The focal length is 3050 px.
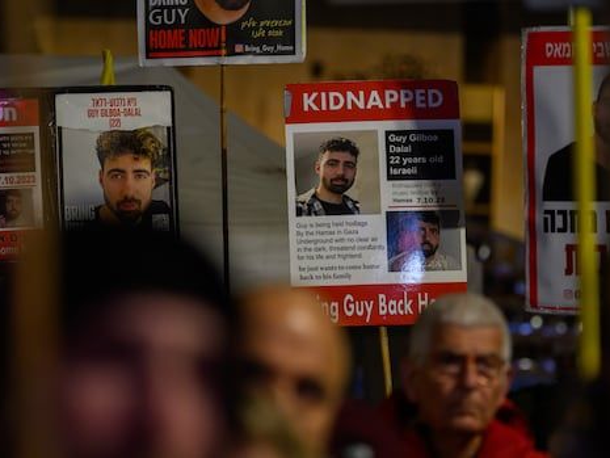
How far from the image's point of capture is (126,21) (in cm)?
2256

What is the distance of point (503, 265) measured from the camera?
69.9 feet

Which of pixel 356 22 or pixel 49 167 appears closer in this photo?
pixel 49 167

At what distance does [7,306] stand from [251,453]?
0.35 m

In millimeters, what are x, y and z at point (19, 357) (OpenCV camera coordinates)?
(-327, 147, 3490)

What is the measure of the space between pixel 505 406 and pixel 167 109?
133 inches

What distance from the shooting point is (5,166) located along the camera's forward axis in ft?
36.0

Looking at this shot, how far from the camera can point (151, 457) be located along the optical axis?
3.25m

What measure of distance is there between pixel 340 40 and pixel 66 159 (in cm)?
1283

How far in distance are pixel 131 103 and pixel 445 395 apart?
366cm

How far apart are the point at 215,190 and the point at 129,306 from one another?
8563mm

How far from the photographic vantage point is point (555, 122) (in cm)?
1056

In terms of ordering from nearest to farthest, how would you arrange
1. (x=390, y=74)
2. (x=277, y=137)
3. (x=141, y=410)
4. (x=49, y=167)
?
(x=141, y=410), (x=49, y=167), (x=390, y=74), (x=277, y=137)

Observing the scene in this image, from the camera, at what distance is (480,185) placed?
2529cm

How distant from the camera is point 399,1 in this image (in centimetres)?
2362

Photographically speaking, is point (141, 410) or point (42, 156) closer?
point (141, 410)

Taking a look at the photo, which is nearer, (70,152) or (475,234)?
(70,152)

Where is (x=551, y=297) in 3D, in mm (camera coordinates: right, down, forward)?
(853, 236, 10550)

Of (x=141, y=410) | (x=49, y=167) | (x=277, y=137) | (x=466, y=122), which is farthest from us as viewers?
(x=466, y=122)

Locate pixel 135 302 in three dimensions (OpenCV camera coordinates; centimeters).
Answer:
(-19, 8, 337)

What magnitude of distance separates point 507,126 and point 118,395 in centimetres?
2168

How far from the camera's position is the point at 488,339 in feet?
24.1

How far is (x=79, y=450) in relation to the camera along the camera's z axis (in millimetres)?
3244
